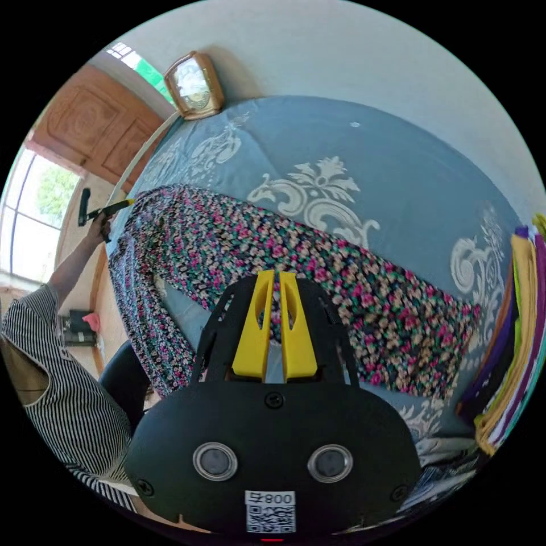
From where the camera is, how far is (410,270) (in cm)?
14.6

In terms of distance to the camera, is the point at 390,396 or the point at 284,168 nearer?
the point at 390,396

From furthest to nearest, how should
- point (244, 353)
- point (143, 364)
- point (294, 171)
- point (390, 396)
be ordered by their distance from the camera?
1. point (143, 364)
2. point (294, 171)
3. point (390, 396)
4. point (244, 353)

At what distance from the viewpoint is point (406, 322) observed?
136mm

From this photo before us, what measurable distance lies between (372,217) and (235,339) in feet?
0.674

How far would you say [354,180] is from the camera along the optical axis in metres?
0.184

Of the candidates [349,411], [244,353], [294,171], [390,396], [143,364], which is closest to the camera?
[349,411]

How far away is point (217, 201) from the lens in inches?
10.34

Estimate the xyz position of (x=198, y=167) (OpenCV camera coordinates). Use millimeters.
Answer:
(-181, -273, 316)

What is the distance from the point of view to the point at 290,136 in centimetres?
23.3

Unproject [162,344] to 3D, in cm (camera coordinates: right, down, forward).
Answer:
(-21.6, 13.1, 25.5)

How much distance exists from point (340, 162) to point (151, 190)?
0.528 meters

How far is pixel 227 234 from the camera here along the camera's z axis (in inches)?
9.46

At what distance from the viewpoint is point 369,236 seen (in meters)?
0.170

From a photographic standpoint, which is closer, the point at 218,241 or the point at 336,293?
the point at 336,293

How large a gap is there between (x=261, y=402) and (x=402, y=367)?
0.184 metres

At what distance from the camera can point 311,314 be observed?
82 mm

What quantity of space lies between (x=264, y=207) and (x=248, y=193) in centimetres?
4.8

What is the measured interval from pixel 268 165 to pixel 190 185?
0.660ft

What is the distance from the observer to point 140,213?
370mm

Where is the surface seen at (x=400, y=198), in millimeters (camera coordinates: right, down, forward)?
(174, -108, 158)

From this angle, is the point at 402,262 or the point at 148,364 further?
the point at 148,364

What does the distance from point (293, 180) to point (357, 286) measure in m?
0.177
